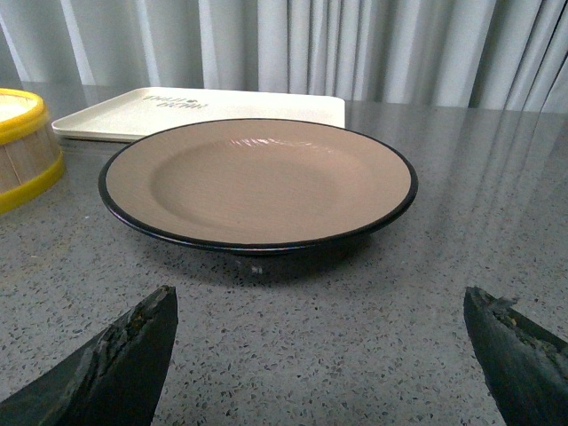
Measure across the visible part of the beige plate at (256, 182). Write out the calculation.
True size ≈ 20.0 cm
Edges: (98, 187), (417, 187)
Apparent size = 417 - 98 = 319 px
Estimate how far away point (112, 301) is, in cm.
20.3
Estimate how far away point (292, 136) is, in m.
0.335
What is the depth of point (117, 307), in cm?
19.8
